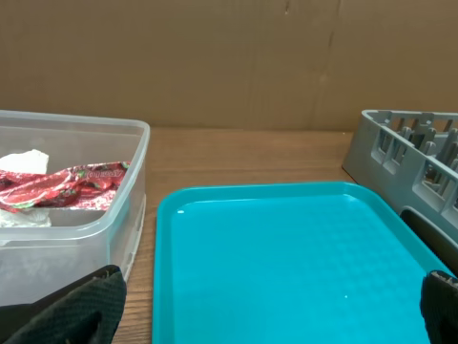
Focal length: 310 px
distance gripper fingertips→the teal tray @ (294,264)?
9.7 inches
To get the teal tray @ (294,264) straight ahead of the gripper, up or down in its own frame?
down
